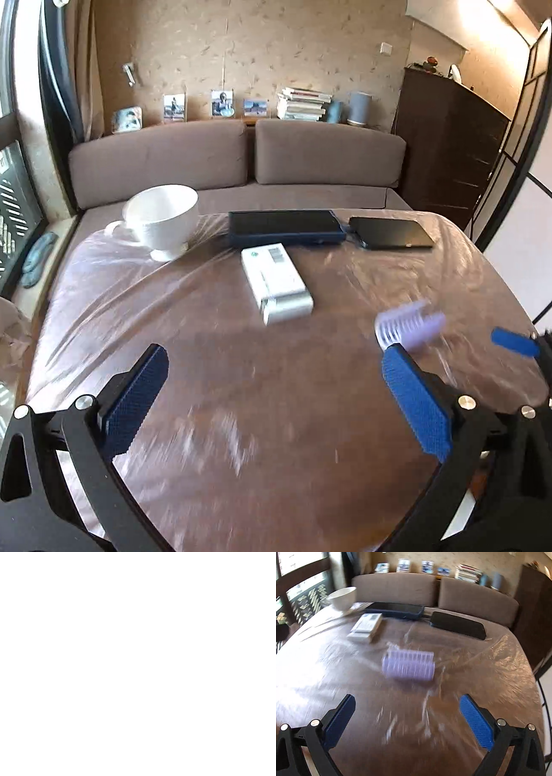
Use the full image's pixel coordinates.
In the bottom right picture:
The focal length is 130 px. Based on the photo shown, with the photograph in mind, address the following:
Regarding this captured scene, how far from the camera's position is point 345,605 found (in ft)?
0.933

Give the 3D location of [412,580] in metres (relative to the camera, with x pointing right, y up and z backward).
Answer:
(-0.008, 0.838, -1.092)

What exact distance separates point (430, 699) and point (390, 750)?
0.089 meters

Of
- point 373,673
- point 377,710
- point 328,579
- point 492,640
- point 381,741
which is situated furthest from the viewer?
point 328,579

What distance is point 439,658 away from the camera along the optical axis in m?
0.228

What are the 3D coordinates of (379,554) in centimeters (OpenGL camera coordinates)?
(-40.2, 133.6, -108.6)

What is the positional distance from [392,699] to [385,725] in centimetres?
3.9

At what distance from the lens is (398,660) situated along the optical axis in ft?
0.577

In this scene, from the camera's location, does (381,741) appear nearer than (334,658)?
Yes

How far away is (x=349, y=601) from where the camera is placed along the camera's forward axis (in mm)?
281

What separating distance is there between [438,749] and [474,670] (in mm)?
146

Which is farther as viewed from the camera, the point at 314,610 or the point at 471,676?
the point at 314,610

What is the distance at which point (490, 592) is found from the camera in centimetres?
103.0

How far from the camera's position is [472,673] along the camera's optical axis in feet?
0.681

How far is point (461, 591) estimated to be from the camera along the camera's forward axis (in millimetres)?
1098

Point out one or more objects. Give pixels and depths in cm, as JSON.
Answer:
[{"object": "white box", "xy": [365, 627], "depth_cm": 25.0}, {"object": "purple hair roller", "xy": [408, 664], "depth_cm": 17.5}]

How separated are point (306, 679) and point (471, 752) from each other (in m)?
0.296

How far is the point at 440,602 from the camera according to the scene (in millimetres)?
1248
